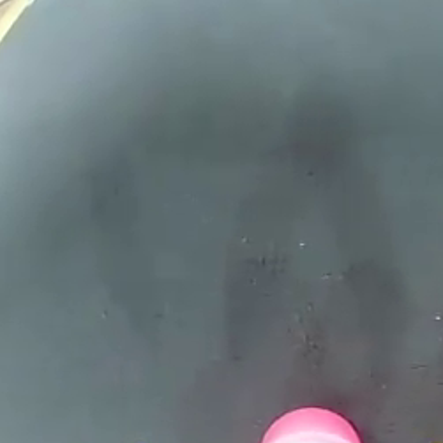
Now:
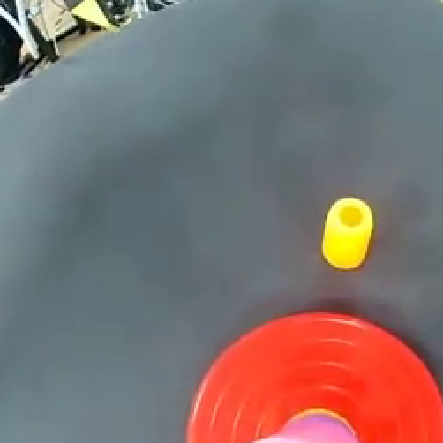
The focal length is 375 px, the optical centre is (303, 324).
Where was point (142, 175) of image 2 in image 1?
[227, 170]
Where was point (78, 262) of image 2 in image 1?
[72, 279]
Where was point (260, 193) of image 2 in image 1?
[428, 320]
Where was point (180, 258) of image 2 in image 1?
[243, 378]
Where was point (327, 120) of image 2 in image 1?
out of view
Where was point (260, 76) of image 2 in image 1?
out of view
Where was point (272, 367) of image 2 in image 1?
out of view
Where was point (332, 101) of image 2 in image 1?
out of view
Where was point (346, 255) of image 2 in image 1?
out of view
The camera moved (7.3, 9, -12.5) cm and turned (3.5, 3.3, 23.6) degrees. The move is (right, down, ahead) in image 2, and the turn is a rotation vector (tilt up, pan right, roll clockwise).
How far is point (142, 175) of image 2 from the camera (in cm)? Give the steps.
Same point in image 1: (227, 170)
Lens distortion: too large to triangulate
Estimated depth ≈ 28.8 cm
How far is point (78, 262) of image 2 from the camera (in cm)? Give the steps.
Same point in image 1: (72, 279)
Lens distortion: too large to triangulate
Estimated depth ≈ 27.7 cm
